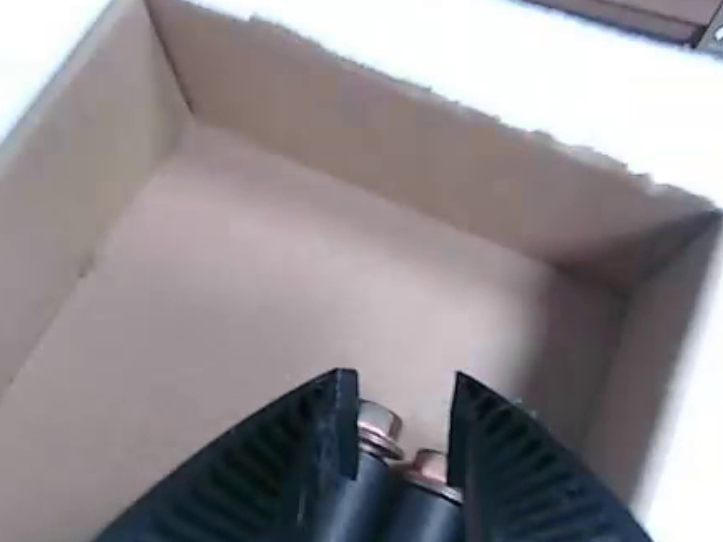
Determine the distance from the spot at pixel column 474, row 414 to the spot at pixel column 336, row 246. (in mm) 100 mm
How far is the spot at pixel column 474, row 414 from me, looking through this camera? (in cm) 12.2 cm
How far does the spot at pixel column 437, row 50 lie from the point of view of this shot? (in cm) 24.2 cm
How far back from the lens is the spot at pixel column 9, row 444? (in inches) 7.6 in
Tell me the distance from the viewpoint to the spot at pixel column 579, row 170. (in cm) 17.0 cm
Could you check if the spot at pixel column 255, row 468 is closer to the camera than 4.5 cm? Nope
